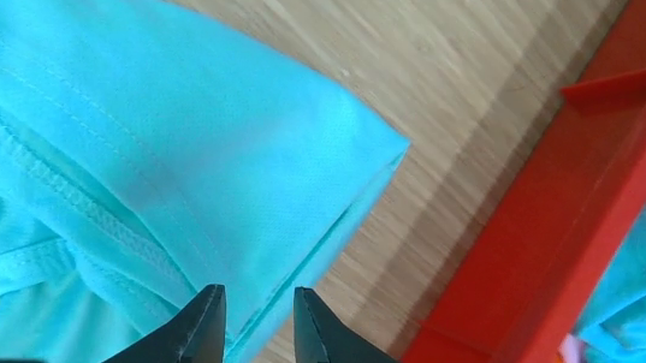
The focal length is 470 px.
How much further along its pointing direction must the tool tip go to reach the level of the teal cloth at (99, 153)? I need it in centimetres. Approx. 2.7 cm
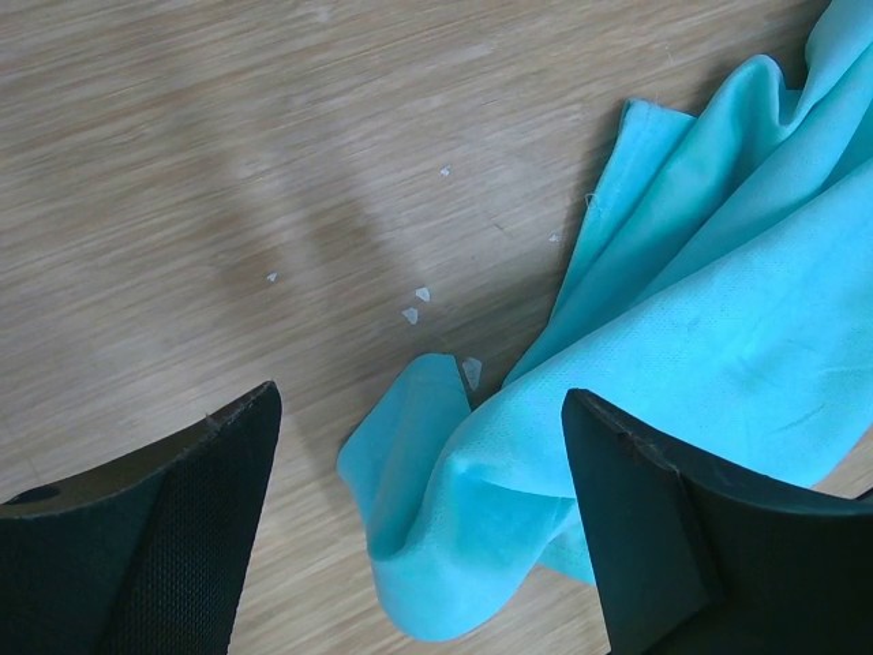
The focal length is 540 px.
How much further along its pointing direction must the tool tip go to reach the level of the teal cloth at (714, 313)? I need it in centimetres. Approx. 5.3 cm
